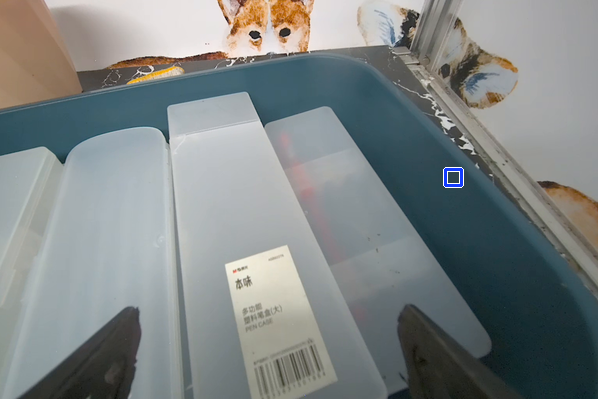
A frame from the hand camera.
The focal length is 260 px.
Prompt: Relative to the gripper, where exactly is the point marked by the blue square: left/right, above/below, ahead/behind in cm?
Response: I'd say 10.2 cm to the right, 1.9 cm up and 6.9 cm forward.

